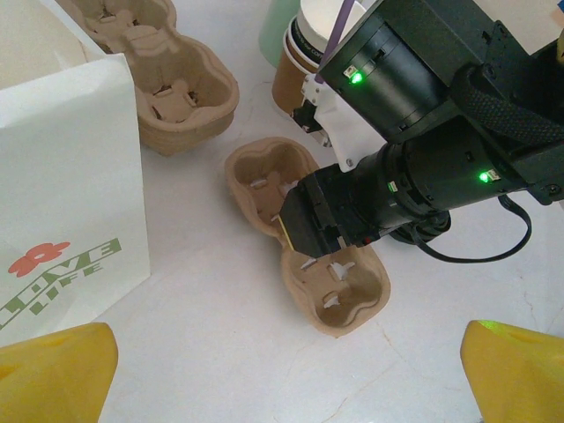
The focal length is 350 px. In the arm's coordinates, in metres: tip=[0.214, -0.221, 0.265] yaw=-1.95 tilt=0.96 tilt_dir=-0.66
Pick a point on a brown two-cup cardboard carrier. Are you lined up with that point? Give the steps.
Brown two-cup cardboard carrier: pixel (339, 286)
Spot straight below the gripper: (187, 368)
Gap right in the image ~ 0.153 m
Gap up in the image ~ 0.083 m
Image right, in the arm's axes = (cos(yaw), sin(yaw)) = (cos(-1.95), sin(-1.95)) = (-0.370, -0.929)
Image up, in the arm's axes = (-sin(yaw), cos(yaw)) = (0.929, -0.370)
Move = gap right * image right + gap up * image up = 0.153 * (-0.370, -0.929) + 0.083 * (0.929, -0.370) = (0.020, -0.173) m
New position = tip + move = (0.214, -0.221) + (0.020, -0.173) = (0.234, -0.394) m
Distance to move = sqrt(0.020**2 + (-0.173)**2) = 0.174 m
Lined up (within 0.02 m)? 0.174 >= 0.02, so no
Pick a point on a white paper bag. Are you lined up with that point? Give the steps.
White paper bag: pixel (62, 177)
Spot straight below the gripper: (187, 368)
Gap right in the image ~ -0.071 m
Gap up in the image ~ 0.051 m
Image right, in the arm's axes = (cos(yaw), sin(yaw)) = (cos(-1.95), sin(-1.95)) = (-0.370, -0.929)
Image up, in the arm's axes = (-sin(yaw), cos(yaw)) = (0.929, -0.370)
Move = gap right * image right + gap up * image up = -0.071 * (-0.370, -0.929) + 0.051 * (0.929, -0.370) = (0.074, 0.047) m
New position = tip + move = (0.214, -0.221) + (0.074, 0.047) = (0.288, -0.174) m
Distance to move = sqrt(0.074**2 + 0.047**2) = 0.088 m
Lined up (within 0.02 m)? 0.088 >= 0.02, so no
